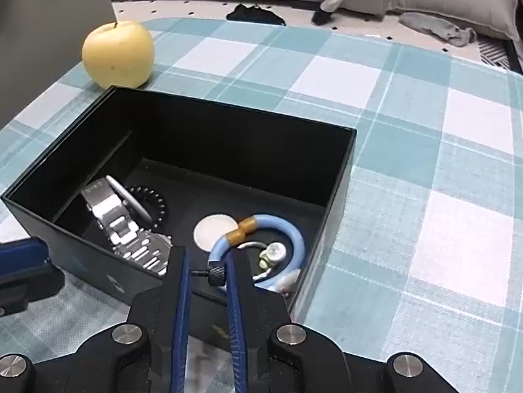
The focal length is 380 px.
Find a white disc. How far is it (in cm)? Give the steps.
Position in the image: (215, 228)
Edges: (195, 244), (228, 215)
Apparent size = sqrt((228 - 195)**2 + (244 - 215)**2) = 44 px
True size ~ 2.9 cm
Distance = focal length * true size / apparent size = 380 * 2.9 / 44 = 25.0 cm
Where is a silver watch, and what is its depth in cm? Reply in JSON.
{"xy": [125, 227], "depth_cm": 23.2}
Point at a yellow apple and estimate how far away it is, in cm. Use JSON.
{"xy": [119, 54], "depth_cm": 35.1}
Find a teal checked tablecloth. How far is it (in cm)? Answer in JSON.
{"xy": [476, 227], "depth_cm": 21.3}
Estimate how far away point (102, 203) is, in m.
0.23
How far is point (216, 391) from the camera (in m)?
0.17
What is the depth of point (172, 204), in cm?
27.1
